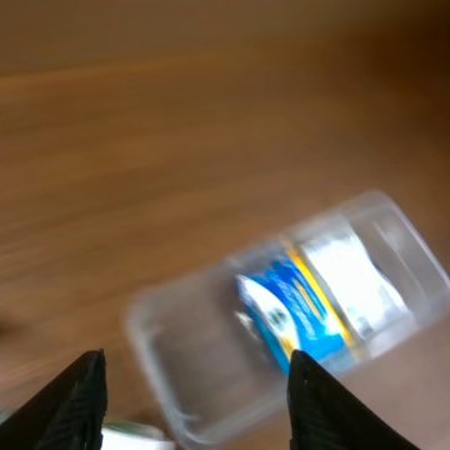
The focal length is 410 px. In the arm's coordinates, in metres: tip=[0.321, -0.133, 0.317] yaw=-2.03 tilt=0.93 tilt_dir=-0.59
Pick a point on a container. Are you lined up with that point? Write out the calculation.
Container: at (174, 344)
Going straight down, the gripper lands at: (137, 414)
Offset right in the image ≈ 0.033 m
Offset up in the image ≈ 0.068 m
Image right, in the arm's axes = (cos(yaw), sin(yaw)) = (cos(-2.03), sin(-2.03)) = (-0.443, -0.896)
Image up, in the arm's axes = (-sin(yaw), cos(yaw)) = (0.896, -0.443)
Move = offset right × image right + offset up × image up = 0.033 × (-0.443, -0.896) + 0.068 × (0.896, -0.443) = (0.046, -0.060) m
Goal = tip + move = (0.321, -0.133) + (0.046, -0.060) = (0.367, -0.193) m
Distance to move = √(0.046² + (-0.060)²) = 0.076 m
Lined up (within 0.02 m)? 0.076 ≥ 0.02, so no
